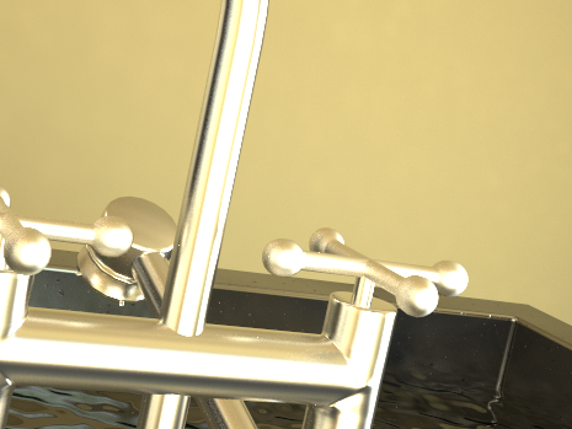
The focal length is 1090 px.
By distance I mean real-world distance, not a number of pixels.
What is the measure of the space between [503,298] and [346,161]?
0.99 m

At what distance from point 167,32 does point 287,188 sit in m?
0.77

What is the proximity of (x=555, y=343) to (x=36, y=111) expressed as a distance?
2.50 meters

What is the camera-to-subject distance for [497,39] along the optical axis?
4.42 meters

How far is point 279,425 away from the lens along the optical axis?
4.37ft

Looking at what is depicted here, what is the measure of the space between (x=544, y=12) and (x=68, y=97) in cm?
200

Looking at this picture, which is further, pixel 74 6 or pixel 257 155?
pixel 257 155

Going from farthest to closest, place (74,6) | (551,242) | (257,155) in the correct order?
(551,242) → (257,155) → (74,6)

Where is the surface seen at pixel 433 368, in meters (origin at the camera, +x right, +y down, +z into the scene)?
(0.22, 0.23, 1.66)

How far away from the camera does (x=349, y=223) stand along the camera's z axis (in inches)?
170

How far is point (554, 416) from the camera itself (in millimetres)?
1606

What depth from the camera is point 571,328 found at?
1.71 meters

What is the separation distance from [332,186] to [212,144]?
383cm

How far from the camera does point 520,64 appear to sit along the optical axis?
14.7 feet

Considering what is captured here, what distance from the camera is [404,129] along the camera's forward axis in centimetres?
433

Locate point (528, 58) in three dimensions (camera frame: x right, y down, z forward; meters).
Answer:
(0.99, -0.64, 4.50)

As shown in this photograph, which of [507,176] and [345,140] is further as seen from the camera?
[507,176]

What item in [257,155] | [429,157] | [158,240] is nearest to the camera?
[158,240]

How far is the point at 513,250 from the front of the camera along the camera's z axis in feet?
15.3

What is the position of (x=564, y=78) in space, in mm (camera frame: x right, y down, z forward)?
(1160, -573, 4591)

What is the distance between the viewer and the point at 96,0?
12.2 feet

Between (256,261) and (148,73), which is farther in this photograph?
(256,261)

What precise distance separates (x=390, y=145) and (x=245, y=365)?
154 inches
